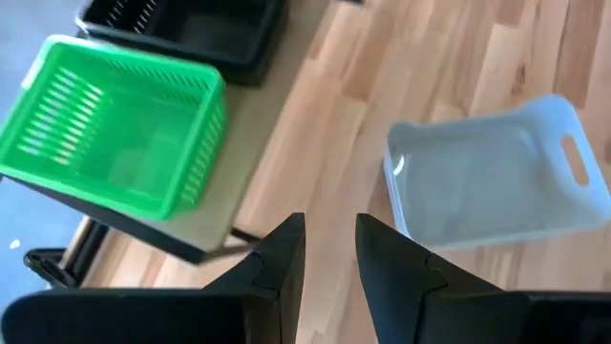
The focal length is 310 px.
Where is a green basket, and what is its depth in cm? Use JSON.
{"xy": [111, 139], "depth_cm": 28.5}
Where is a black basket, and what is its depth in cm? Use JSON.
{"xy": [217, 32], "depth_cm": 32.0}
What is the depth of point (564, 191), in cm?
37.9
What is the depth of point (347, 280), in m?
0.380
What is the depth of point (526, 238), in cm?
37.1
